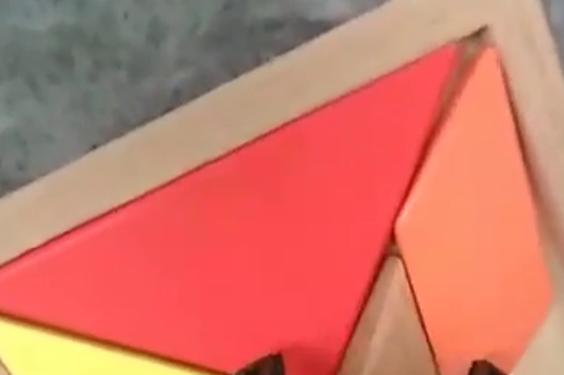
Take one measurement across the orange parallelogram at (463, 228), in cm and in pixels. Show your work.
Physical span ≈ 2.8 cm
Opposite edges: (397, 244), (535, 211)
Span in pixels = √((535 - 397)² + (244 - 211)²) = 142 px
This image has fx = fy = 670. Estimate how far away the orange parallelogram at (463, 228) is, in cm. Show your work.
Depth = focal length · physical span / span in pixels = 670 · 2.8 / 142 = 13.2 cm
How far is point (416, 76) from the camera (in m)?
0.121
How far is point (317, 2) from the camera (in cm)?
12.3
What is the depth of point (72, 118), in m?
0.122
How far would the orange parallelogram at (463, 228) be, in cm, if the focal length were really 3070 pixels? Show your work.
Depth = focal length · physical span / span in pixels = 3070 · 2.8 / 142 = 60.5 cm
